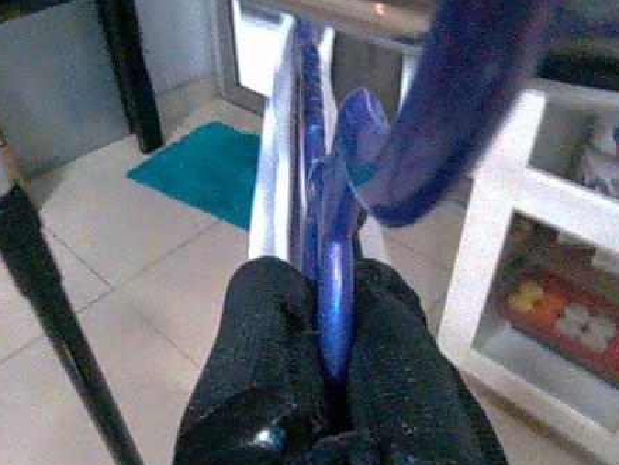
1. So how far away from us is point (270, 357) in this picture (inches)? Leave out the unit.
2.6
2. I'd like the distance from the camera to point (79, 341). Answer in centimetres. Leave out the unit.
39.7
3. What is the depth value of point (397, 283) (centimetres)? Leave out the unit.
8.6
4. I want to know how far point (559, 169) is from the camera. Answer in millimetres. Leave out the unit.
693
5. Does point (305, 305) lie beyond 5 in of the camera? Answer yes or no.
no
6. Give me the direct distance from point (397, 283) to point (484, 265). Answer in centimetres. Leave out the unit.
75.3
